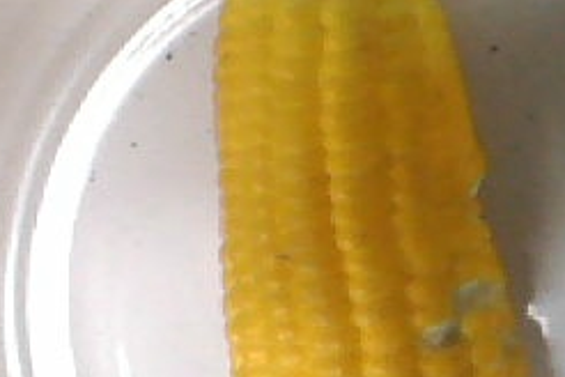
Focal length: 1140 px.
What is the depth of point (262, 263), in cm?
17.4
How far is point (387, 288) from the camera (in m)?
0.169
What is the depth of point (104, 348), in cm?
22.7
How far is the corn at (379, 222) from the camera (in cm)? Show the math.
Physical size: about 3.9 cm
Endpoints: (227, 247), (479, 207)
Size in pixels = sqrt((479 - 227)^2 + (247 - 207)^2) = 255 px
Distance from the camera = focal length * physical size / size in pixels = 1140 * 3.9 / 255 = 17.4 cm
